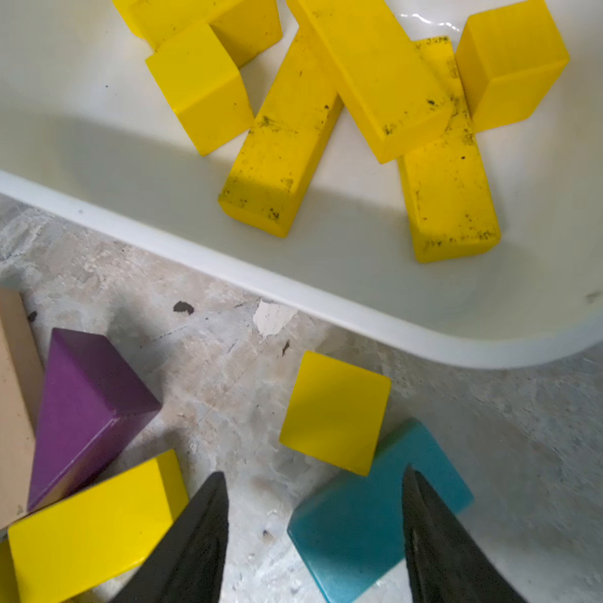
**Question:** Would panning the wrist camera slightly left bring the white tub at (9, 91) nearer the image centre?
A. no
B. yes
**Answer:** B.

**Question:** With x growing to the right, is centre_x minus the white tub at (9, 91)'s x less than zero?
A. yes
B. no
**Answer:** B.

